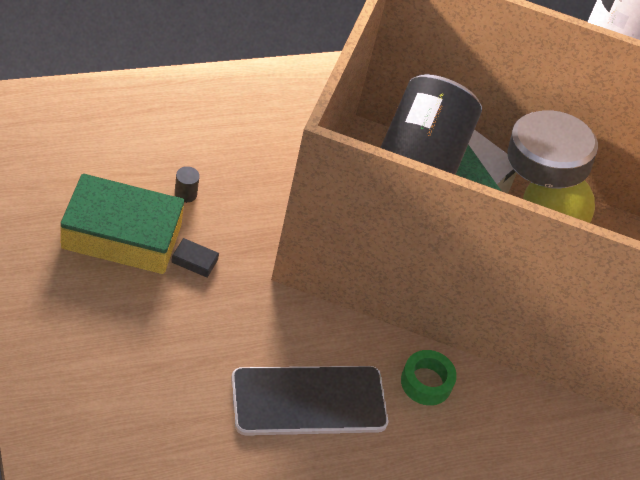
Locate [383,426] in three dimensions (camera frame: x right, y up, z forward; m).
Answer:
(0.058, -0.170, 1.117)

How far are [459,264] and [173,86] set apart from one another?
0.424 meters

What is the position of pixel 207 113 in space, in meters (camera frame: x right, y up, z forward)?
(-0.122, 0.138, 1.331)

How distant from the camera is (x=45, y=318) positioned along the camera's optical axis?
114.0 cm

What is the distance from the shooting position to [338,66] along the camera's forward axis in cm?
108.9

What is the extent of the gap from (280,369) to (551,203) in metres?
0.316

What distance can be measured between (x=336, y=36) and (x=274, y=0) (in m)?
0.161

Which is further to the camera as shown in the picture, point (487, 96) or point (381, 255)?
point (487, 96)

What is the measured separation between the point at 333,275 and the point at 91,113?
13.19 inches

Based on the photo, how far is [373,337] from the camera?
3.888ft

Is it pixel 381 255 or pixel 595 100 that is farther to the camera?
pixel 595 100

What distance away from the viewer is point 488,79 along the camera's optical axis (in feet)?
4.139

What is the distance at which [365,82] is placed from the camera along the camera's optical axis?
4.330 ft

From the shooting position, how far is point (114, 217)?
1.174 m

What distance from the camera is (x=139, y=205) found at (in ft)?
3.895

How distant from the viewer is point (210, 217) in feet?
4.080

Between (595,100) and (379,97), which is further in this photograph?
(379,97)
